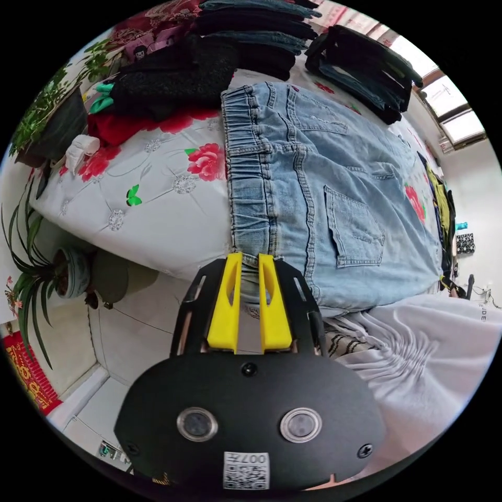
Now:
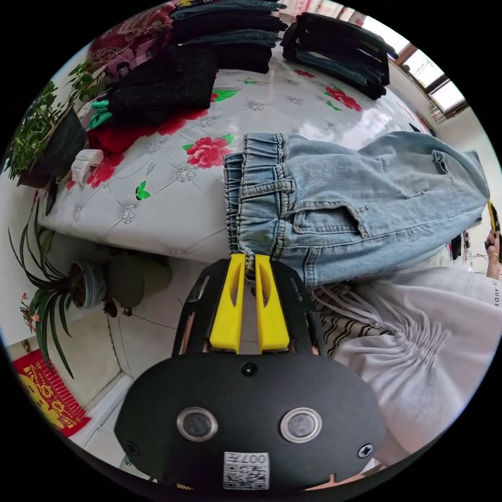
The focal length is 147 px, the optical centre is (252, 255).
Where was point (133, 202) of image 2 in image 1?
[122, 206]
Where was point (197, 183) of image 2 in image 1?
[196, 197]
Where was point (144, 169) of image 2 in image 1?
[139, 169]
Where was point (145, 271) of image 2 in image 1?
[130, 267]
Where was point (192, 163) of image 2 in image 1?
[193, 172]
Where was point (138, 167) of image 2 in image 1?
[133, 165]
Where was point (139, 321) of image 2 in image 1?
[119, 315]
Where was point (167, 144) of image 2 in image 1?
[168, 143]
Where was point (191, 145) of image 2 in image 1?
[195, 150]
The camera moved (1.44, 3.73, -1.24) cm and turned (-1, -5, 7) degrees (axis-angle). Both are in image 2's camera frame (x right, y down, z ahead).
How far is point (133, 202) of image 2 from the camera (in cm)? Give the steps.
Match in image 1: (122, 206)
Lens distortion: too large to triangulate
Estimated depth: about 19.2 cm
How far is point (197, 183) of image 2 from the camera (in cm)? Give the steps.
Match in image 1: (196, 197)
Lens distortion: too large to triangulate
Estimated depth: about 20.3 cm
